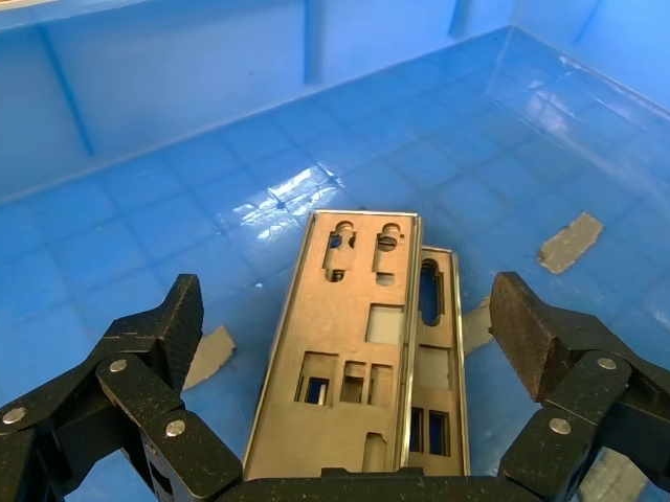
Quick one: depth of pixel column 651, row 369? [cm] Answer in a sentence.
Pixel column 651, row 369 is at a depth of 10.4 centimeters.

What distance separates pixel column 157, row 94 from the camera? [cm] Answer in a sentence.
Looking through the camera, pixel column 157, row 94 is about 21.2 centimeters away.

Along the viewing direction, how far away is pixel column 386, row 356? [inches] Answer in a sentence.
From the viewpoint of this photo, pixel column 386, row 356 is 5.9 inches away.

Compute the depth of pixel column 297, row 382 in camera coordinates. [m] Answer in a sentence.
Relative to the camera, pixel column 297, row 382 sits at a depth of 0.145 meters.

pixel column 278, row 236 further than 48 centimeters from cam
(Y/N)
N

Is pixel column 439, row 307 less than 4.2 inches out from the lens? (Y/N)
N

